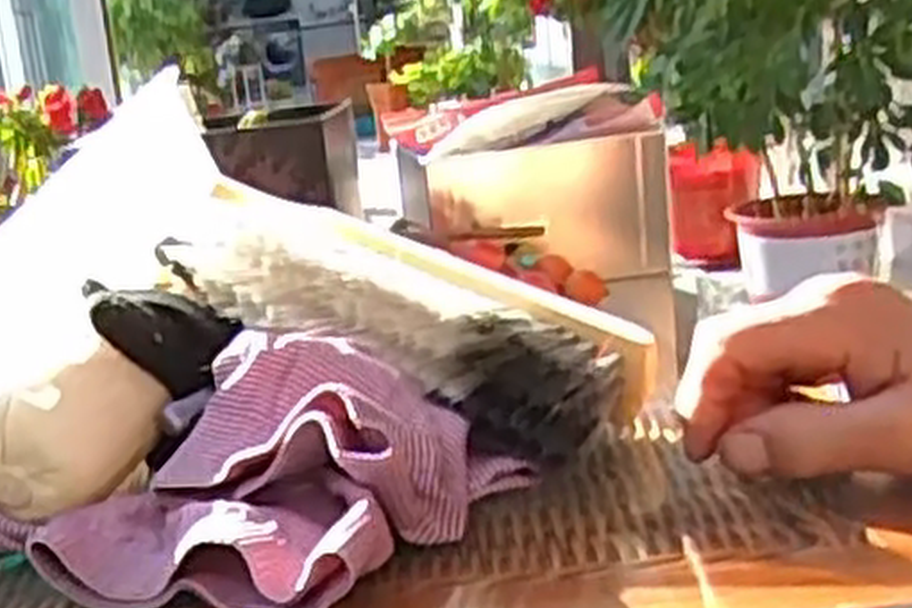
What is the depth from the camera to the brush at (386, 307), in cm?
48.5
